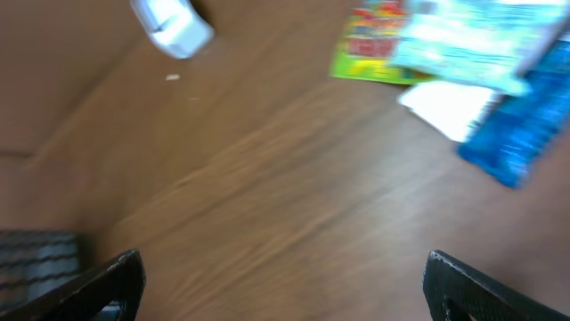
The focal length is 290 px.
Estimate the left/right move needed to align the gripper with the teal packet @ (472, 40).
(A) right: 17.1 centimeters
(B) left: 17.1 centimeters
(A)

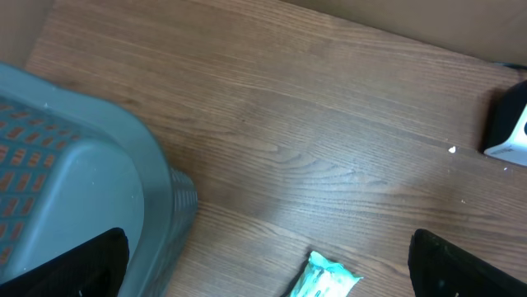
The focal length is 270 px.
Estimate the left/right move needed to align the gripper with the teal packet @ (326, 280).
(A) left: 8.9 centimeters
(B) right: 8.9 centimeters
(B)

